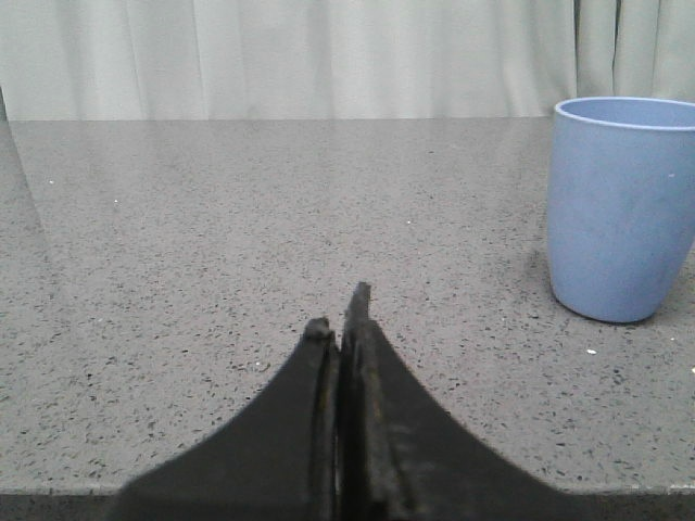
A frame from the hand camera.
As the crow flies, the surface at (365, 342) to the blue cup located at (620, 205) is 7.6 inches.
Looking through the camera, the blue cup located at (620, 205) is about 9.7 inches away.
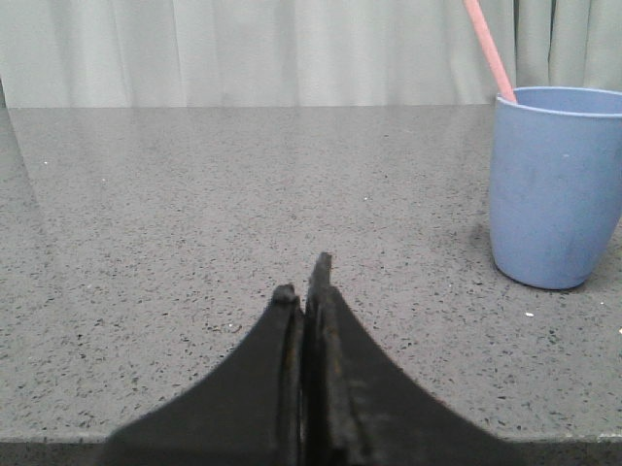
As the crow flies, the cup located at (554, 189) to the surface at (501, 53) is 21.9 inches.
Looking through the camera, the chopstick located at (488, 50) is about 10.4 inches away.
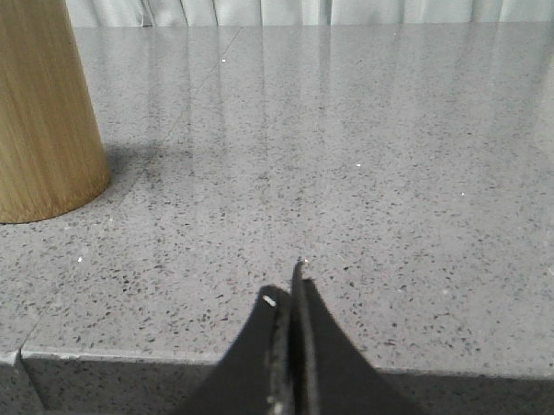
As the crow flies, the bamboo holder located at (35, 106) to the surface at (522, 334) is 9.9 inches.
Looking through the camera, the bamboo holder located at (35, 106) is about 9.2 inches away.
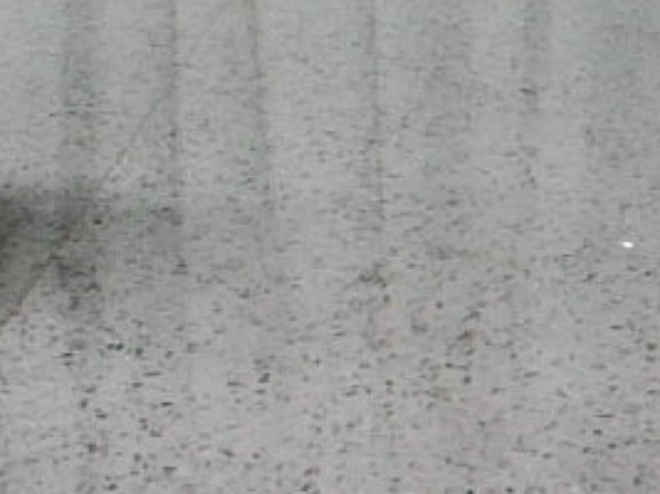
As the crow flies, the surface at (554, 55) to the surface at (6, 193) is 7.8 inches.
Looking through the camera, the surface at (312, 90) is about 16.6 inches away.
